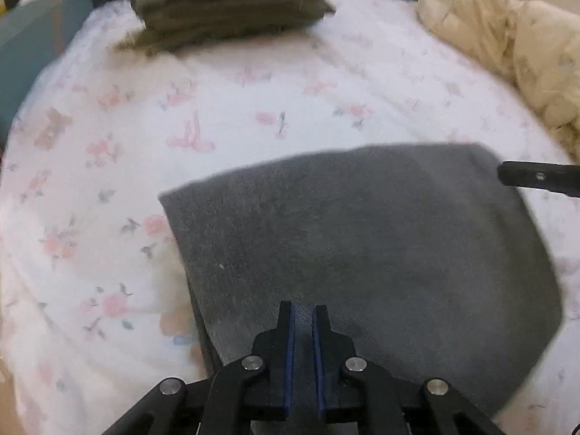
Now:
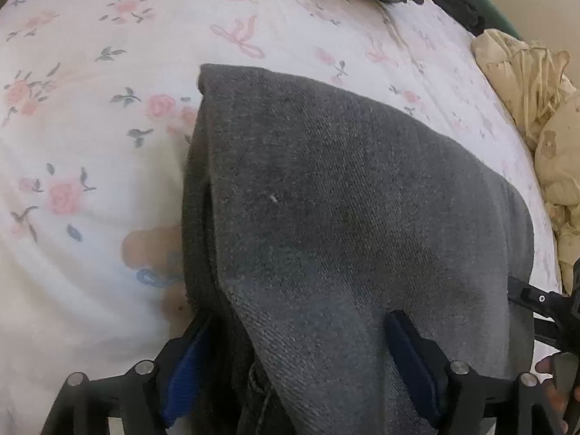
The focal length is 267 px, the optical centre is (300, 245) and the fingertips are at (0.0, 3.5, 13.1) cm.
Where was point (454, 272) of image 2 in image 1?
[396, 263]
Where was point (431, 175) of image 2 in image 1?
[346, 193]
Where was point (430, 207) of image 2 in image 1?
[350, 220]
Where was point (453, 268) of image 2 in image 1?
[394, 261]
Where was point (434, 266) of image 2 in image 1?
[372, 265]
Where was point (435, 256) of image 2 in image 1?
[370, 257]
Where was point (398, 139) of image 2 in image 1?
[304, 181]
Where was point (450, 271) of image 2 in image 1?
[391, 264]
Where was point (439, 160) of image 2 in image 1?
[352, 176]
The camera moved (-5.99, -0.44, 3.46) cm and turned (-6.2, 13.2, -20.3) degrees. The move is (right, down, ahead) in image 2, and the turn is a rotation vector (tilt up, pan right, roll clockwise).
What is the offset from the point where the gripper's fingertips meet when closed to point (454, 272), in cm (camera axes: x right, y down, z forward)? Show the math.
Same point in image 1: (396, 263)
Lens distortion: too large to triangulate
Depth ≈ 11.8 cm
Right of the camera ≈ 7.8 cm
Down from the camera ≈ 1.4 cm
Offset = (right, down, depth) - fingertips = (7.8, 1.4, 11.8) - (0.0, 3.5, 13.1) = (7.8, -2.1, -1.3) cm
Would closing now pinch that exact spot? no
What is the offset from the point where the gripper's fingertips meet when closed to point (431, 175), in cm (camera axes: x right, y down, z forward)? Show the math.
Same point in image 1: (346, 193)
Lens distortion: too large to triangulate
Depth ≈ 11.8 cm
Right of the camera ≈ 6.5 cm
Down from the camera ≈ -3.5 cm
Offset = (right, down, depth) - fingertips = (6.5, -3.5, 11.8) - (0.0, 3.5, 13.1) = (6.5, -7.0, -1.3) cm
Would closing now pinch that exact spot? no
